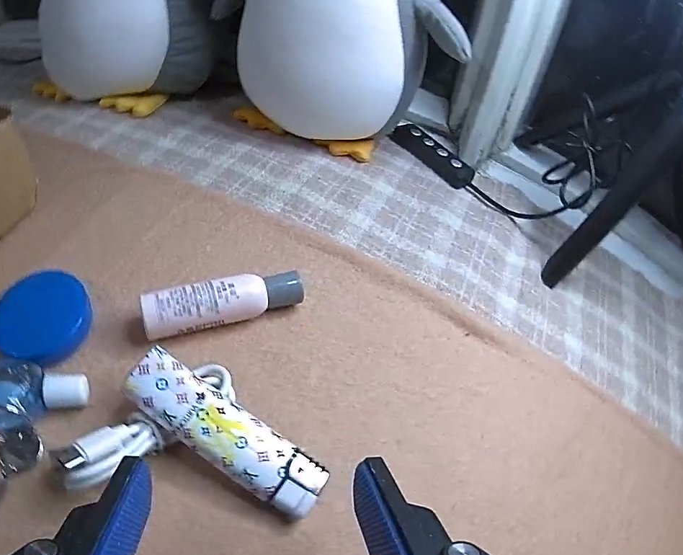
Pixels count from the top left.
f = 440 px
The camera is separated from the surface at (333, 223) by twenty-five centimetres.
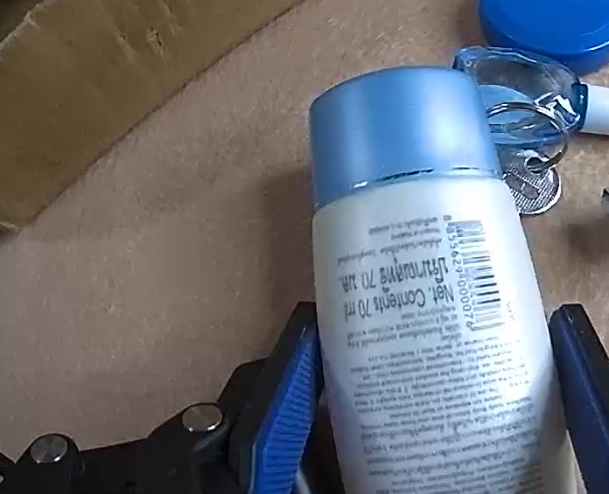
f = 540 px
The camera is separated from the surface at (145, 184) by seventeen centimetres.
